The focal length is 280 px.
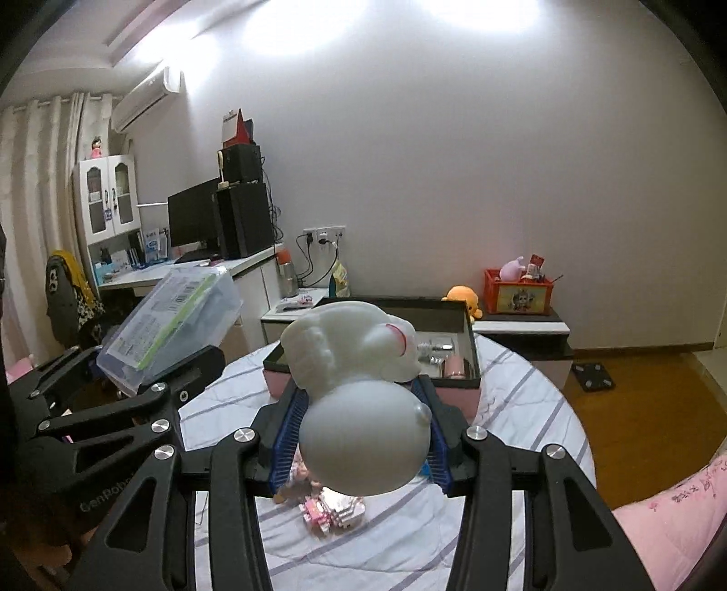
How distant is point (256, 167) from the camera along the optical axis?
1.257m

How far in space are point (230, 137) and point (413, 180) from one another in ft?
3.118

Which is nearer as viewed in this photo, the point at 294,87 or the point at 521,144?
the point at 521,144

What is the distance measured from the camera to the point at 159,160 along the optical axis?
151.2cm

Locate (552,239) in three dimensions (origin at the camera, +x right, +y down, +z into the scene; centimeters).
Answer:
(102.0, -38.1, 118.2)

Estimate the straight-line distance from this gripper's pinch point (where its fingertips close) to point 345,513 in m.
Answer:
0.147

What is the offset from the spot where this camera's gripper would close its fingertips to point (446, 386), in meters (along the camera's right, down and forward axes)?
(0.097, 0.047, 0.165)

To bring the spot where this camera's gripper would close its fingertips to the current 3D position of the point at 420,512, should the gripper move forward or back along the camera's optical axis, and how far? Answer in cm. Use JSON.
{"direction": "forward", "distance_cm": 7.0}

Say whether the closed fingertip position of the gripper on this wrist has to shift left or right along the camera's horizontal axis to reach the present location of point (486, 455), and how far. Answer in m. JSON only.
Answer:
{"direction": "right", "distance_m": 0.034}

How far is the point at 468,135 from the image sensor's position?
109.0 centimetres

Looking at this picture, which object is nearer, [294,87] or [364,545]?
[364,545]

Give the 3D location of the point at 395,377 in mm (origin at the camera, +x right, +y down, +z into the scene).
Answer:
(14, 24, 101)

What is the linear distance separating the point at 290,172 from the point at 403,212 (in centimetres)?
65.1

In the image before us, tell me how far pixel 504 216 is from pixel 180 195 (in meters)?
1.872

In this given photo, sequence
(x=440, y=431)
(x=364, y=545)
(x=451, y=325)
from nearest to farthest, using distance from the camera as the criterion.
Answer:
(x=440, y=431) < (x=364, y=545) < (x=451, y=325)

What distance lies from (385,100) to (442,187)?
543mm

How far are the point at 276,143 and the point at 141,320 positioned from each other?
5.105ft

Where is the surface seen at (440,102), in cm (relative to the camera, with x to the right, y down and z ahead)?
(40.3, -102.4, 104.8)

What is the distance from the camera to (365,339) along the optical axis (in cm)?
9.9

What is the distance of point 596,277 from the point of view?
1171 millimetres

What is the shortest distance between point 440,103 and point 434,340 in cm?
124.3

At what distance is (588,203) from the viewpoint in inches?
40.85

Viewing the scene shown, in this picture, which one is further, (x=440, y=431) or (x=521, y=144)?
(x=521, y=144)

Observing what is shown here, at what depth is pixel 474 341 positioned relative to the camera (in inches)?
14.16

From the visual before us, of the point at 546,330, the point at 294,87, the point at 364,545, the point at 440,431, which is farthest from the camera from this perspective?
the point at 294,87

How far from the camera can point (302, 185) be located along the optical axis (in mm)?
1386

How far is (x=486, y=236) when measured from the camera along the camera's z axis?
1.273 m
